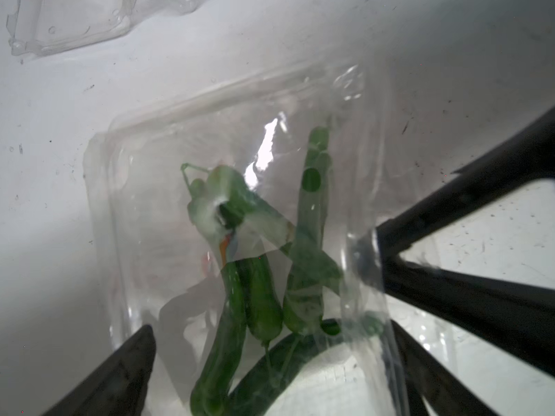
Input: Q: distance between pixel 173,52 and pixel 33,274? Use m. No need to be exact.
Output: The distance is about 0.22 m.
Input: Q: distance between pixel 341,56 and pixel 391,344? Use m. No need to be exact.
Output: The distance is about 0.20 m.
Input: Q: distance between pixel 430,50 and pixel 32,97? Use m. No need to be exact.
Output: The distance is about 0.37 m.
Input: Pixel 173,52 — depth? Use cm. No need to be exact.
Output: That's 21 cm.
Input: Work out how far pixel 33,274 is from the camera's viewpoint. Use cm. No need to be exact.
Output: It's roughly 18 cm from the lens.
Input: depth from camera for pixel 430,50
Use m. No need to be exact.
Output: Pixel 430,50 sits about 0.20 m away.
